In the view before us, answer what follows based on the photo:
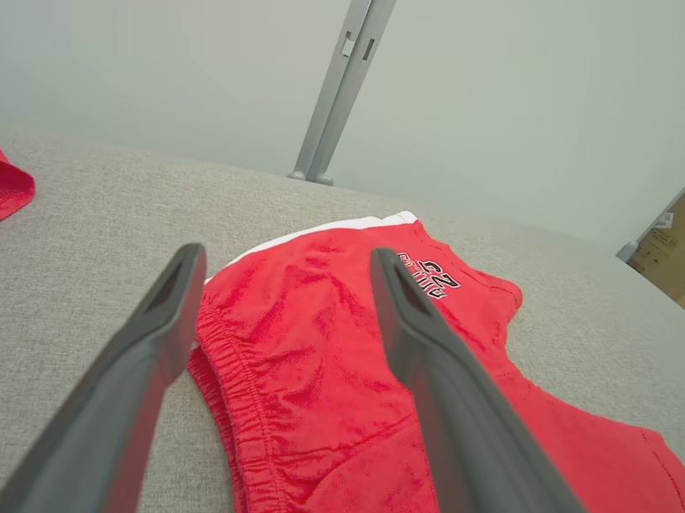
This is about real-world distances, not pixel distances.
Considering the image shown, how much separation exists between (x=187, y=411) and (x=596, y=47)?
0.872 meters

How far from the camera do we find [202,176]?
1.203 feet

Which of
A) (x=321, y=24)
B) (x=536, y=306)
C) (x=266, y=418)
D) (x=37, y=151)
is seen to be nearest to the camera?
(x=266, y=418)

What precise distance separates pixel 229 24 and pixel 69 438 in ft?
1.915

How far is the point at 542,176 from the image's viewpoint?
2.969 feet

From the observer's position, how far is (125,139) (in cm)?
54.8

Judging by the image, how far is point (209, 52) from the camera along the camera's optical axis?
0.531 metres

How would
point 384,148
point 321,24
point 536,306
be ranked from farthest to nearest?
point 384,148 → point 321,24 → point 536,306

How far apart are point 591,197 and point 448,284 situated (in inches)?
31.13

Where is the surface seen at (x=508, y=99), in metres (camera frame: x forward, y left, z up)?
(0.769, -0.289, 0.278)

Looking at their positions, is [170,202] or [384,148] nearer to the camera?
[170,202]

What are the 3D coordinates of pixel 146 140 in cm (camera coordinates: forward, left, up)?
(56.5, 28.6, 17.0)

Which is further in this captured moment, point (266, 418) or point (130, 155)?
point (130, 155)

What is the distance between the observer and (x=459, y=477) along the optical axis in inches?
2.62

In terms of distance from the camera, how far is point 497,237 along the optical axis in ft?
1.641

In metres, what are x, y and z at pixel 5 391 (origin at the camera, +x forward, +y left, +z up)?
(0.160, 0.147, -0.060)

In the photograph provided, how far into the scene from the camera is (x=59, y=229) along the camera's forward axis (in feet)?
0.789

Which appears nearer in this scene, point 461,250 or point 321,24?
point 461,250

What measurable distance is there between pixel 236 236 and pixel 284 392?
0.149 m

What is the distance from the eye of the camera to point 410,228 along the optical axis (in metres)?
0.409

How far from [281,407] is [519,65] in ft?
2.447

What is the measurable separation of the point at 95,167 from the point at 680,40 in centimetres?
98.2

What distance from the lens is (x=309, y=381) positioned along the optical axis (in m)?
0.208
